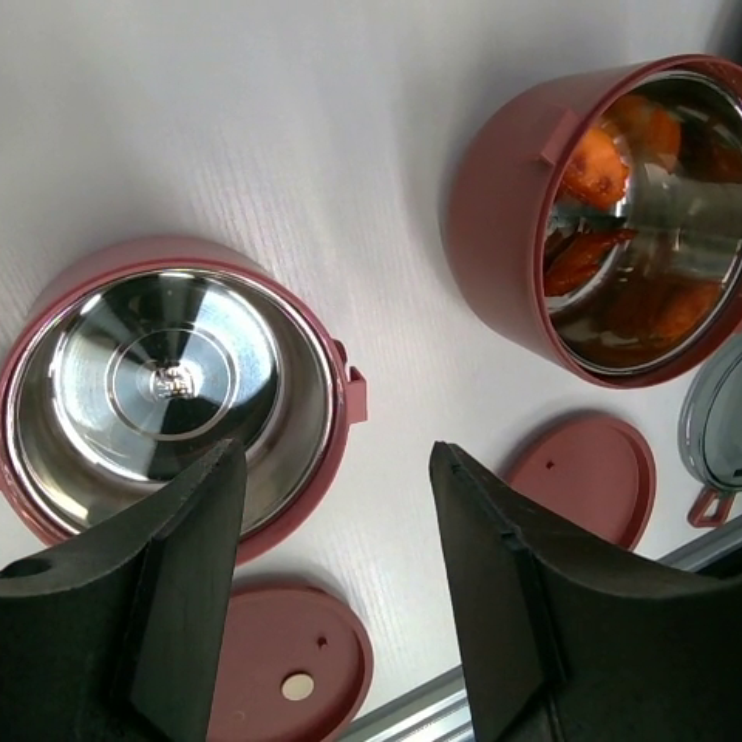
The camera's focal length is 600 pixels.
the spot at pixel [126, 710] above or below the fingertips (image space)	below
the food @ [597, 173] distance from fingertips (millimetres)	253
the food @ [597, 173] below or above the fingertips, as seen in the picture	above
